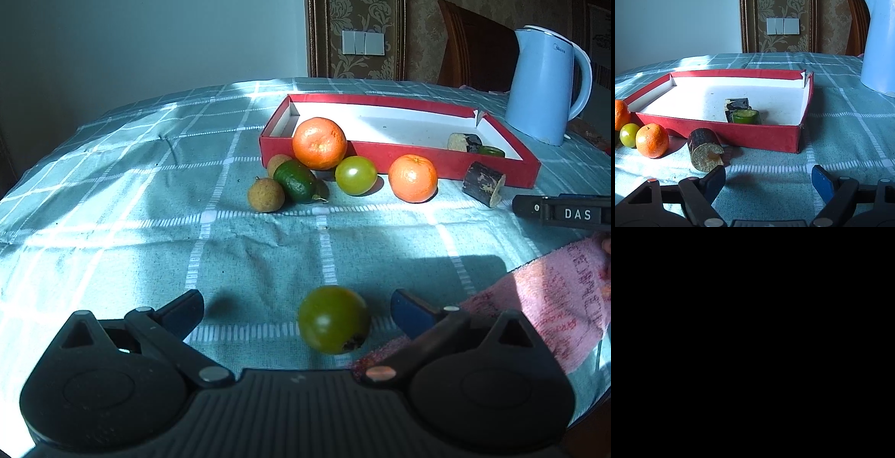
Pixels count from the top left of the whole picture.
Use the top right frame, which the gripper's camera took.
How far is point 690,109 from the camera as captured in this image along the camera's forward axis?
29.9cm

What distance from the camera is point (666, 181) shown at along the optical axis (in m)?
0.165

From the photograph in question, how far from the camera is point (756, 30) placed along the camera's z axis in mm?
869

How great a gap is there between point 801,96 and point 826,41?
868 millimetres

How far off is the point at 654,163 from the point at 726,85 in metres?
0.229

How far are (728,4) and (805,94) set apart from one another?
0.781m

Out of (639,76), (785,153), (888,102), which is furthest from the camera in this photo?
(639,76)

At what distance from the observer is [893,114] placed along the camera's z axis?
24.7 centimetres

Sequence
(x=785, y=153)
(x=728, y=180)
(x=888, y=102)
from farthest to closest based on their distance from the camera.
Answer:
(x=888, y=102) > (x=785, y=153) > (x=728, y=180)

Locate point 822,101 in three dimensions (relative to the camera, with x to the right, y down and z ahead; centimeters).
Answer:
(11.3, -2.1, 29.7)

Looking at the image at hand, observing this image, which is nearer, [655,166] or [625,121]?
[655,166]

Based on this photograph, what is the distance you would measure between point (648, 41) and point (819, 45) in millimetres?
983

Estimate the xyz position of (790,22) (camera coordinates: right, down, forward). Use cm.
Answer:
(17.9, -47.3, 87.1)

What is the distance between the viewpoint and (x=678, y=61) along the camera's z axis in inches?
27.76

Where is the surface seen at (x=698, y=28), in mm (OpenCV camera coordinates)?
(-304, -450, 875)

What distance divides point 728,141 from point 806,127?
0.335 ft

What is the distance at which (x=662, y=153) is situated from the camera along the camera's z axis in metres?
0.198

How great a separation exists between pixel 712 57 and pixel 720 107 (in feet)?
1.403

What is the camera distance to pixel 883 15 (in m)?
0.274

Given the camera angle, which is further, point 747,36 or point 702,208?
point 747,36

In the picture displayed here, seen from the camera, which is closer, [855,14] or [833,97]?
[833,97]

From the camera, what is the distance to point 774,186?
0.514 ft

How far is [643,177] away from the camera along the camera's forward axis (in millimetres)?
169
